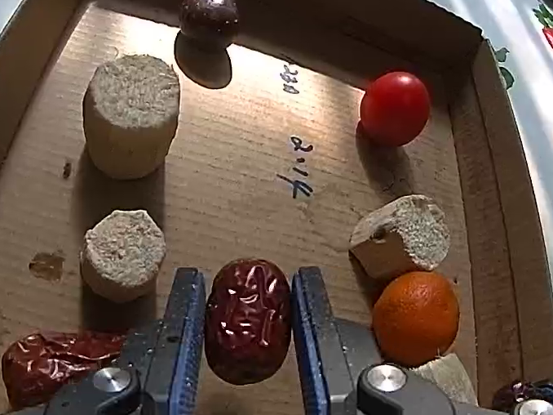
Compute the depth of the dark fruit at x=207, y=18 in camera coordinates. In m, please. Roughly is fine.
0.19 m

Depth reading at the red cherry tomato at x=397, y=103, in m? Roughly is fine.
0.20 m

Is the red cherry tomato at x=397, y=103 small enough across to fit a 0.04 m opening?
Yes

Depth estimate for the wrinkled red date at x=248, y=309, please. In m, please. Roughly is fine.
0.11 m

